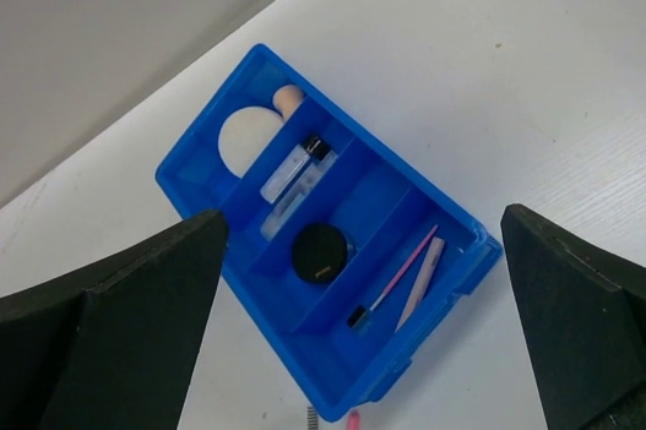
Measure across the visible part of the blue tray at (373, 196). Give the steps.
True size ≈ 19.3 cm
Edges: (246, 309), (382, 145)
Size in pixels = √((382 - 246)² + (309 - 145)²) = 213 px
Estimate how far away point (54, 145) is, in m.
0.76
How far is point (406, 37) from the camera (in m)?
0.56
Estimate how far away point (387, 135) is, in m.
0.53
